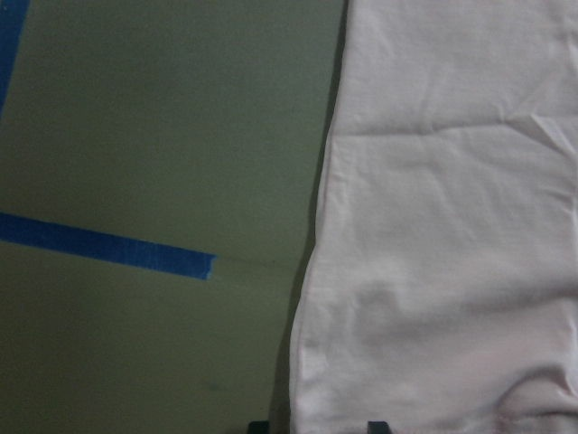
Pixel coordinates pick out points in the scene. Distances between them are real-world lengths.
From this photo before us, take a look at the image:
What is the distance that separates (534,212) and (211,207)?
0.132m

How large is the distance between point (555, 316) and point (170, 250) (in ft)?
0.514

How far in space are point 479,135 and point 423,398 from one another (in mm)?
108

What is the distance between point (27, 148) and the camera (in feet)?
0.520

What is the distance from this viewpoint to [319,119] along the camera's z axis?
16.8 centimetres

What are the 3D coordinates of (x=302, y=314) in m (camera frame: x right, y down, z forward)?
(0.005, 0.037, 0.164)

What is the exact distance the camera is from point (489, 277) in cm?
16.8

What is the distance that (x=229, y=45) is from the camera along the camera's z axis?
16.6 cm

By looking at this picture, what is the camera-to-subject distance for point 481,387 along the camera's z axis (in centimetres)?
16.6

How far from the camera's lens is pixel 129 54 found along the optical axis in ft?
0.534

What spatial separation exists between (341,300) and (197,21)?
0.123m

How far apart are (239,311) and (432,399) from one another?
83 millimetres

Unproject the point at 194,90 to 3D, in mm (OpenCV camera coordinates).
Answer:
(-37, -50, 164)

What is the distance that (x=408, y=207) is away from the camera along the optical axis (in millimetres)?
169

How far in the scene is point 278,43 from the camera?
16.8cm

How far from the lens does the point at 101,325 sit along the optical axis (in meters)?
0.159

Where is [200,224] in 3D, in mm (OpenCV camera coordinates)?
(-35, 2, 163)

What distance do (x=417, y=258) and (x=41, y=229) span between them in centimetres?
14.5
